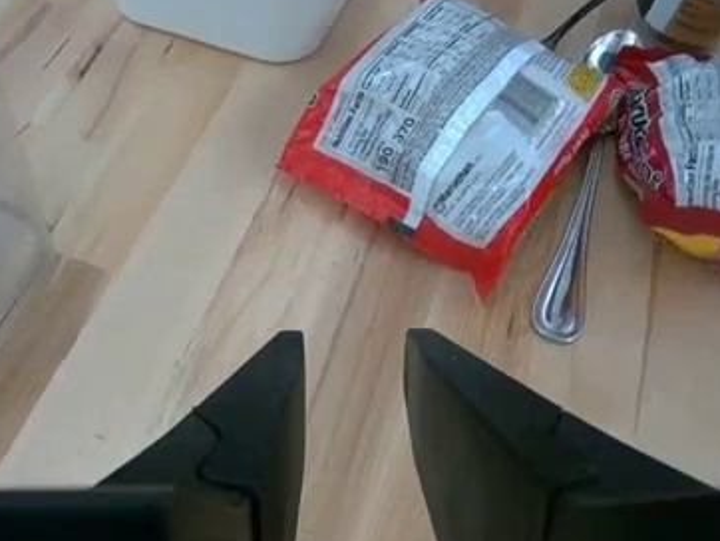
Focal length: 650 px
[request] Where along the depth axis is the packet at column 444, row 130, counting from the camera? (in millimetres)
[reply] Roughly 269 millimetres from the viewpoint.
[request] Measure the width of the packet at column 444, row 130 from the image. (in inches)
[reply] Around 4.1 inches, I'd say.
